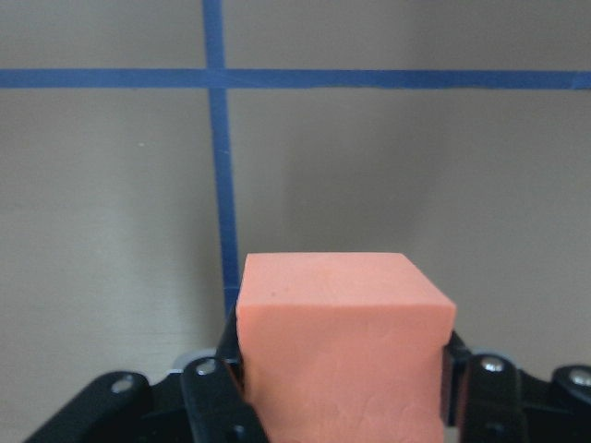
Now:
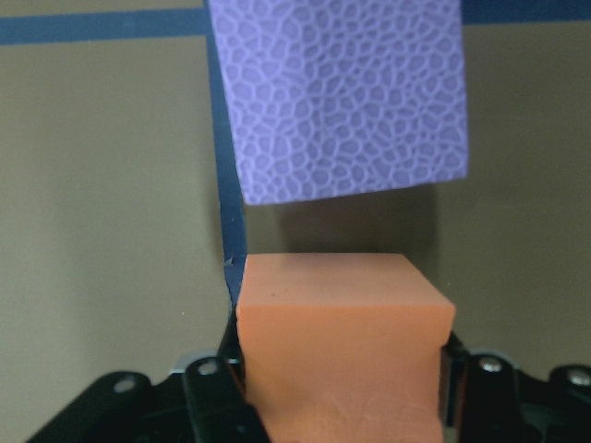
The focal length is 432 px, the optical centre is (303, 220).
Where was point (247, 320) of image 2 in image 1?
moved
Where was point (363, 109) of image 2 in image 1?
out of view
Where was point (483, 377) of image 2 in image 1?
on the gripper
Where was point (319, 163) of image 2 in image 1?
out of view
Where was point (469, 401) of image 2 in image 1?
on the gripper
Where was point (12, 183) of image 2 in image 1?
out of view
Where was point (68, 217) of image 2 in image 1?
out of view
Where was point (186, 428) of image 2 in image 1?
on the gripper
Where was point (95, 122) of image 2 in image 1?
out of view
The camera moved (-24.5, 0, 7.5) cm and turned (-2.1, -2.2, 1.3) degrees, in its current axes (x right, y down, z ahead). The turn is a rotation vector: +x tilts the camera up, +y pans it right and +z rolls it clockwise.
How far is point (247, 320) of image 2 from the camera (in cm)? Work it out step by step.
In image 1: it moved, so can't triangulate
Estimated depth ≈ 11.8 cm
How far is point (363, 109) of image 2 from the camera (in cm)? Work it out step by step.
In image 1: out of view, so can't triangulate
Estimated depth ≈ 10.6 cm
